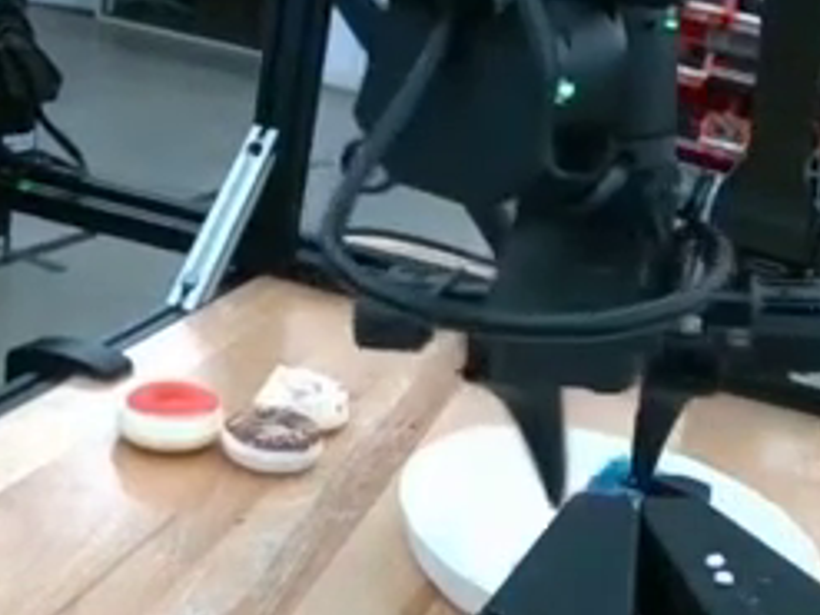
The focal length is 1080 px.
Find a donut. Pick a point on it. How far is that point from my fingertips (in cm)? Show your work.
Where the fingertips would meet: pixel (632, 519), depth: about 10.9 cm
Donut: pixel (170, 410), depth: about 51.7 cm
Forward = object depth - fingertip depth = 51.7 - 10.9 = 40.8 cm
Right of the fingertips: about -18.2 cm
Down from the fingertips: about 1.8 cm
Total distance = sqrt(forward^2 + right^2 + down^2) = sqrt(40.8^2 + (-18.2)^2 + 1.8^2) = 44.7 cm
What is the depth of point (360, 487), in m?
0.520
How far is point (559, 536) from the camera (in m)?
0.088
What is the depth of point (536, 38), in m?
0.293
